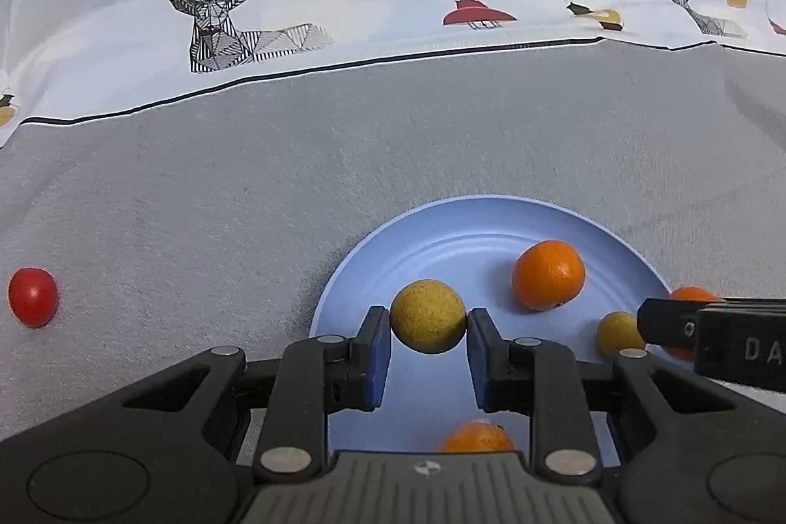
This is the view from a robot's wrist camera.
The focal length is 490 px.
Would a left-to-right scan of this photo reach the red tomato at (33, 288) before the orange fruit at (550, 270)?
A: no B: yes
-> B
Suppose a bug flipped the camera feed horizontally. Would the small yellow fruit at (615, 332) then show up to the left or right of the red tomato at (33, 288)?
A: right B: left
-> B
